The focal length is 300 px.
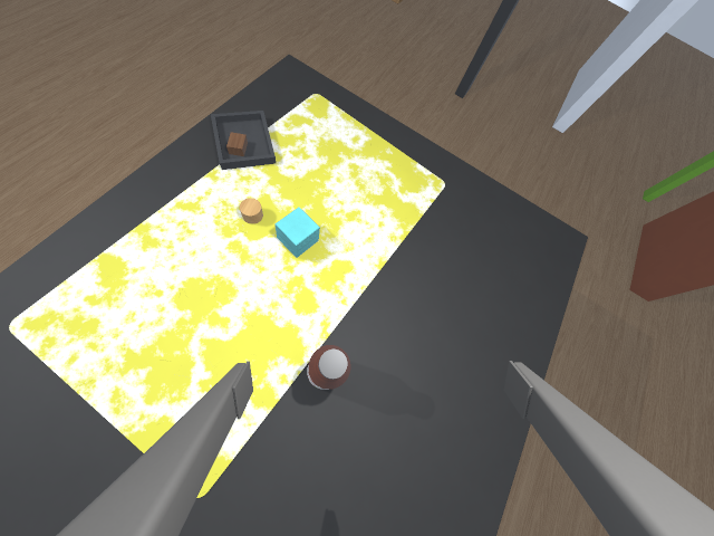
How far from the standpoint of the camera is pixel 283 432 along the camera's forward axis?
0.408 meters

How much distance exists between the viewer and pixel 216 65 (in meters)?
1.864

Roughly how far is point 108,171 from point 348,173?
5.033 feet

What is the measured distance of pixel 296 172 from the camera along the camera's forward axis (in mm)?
566

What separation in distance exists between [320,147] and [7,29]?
8.064ft

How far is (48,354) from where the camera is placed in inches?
15.53

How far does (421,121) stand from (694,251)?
1.630 m

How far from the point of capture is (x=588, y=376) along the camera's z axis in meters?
1.511

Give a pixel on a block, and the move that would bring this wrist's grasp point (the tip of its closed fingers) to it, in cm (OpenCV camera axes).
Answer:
[237,144], offset (-22.5, -26.7, 41.4)

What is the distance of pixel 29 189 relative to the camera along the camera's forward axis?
4.546ft

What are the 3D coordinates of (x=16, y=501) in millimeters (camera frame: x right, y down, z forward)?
(-385, 264, 340)

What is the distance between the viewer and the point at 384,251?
1.757 ft

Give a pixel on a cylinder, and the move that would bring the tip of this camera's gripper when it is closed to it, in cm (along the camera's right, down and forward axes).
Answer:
[251, 211], offset (-18.1, -13.7, 36.4)

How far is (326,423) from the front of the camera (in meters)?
0.421

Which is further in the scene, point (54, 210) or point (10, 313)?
point (54, 210)

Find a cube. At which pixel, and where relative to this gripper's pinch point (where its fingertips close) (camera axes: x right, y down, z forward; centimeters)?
(297, 231), offset (-10.2, -10.1, 34.0)

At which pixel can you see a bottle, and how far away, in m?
(328, 367), 0.315 m

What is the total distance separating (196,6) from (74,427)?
2673 mm

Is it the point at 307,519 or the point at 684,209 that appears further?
the point at 684,209

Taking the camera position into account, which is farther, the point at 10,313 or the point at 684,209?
the point at 684,209

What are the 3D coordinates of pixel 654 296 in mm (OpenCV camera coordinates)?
(1679, 161, 1698)
